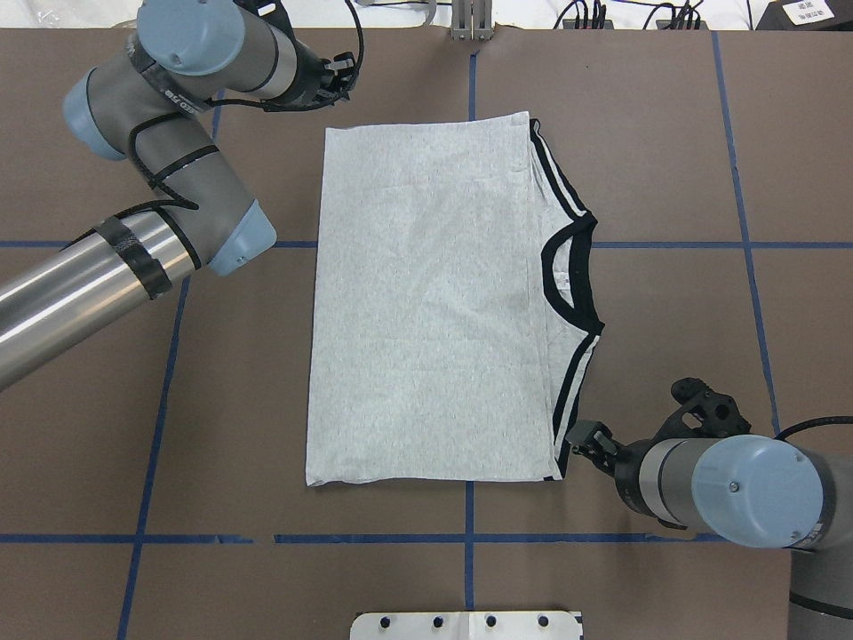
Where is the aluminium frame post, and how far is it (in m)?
(471, 20), 0.991 m
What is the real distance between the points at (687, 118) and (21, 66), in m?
1.07
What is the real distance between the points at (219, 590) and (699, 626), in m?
0.56
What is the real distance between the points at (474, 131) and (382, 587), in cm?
64.6
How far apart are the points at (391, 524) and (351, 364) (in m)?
0.21
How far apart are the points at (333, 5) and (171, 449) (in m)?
0.88
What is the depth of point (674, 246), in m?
0.90
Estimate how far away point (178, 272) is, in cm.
58.7
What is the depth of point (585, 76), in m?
1.01
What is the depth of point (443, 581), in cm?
73.8
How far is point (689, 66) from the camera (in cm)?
102.1
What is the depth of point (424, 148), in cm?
93.3
